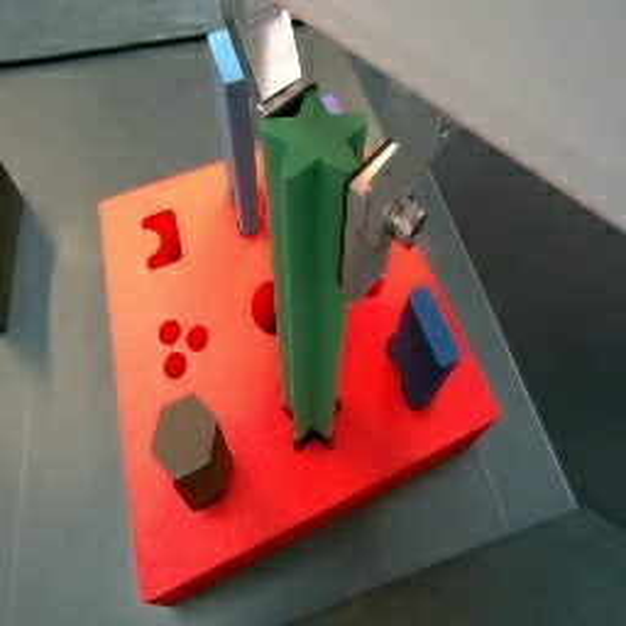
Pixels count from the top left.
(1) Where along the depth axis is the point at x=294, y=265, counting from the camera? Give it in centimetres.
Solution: Roughly 13.9 cm from the viewpoint.
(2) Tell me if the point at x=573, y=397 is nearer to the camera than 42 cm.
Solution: Yes.
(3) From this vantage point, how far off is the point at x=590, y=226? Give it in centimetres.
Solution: I'd say 25.0 cm.
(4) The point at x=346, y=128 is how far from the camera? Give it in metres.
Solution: The camera is 0.126 m from the point at x=346, y=128.
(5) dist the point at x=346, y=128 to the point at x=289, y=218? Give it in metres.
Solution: I'd say 0.030 m.
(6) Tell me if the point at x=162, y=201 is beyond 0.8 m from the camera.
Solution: No.
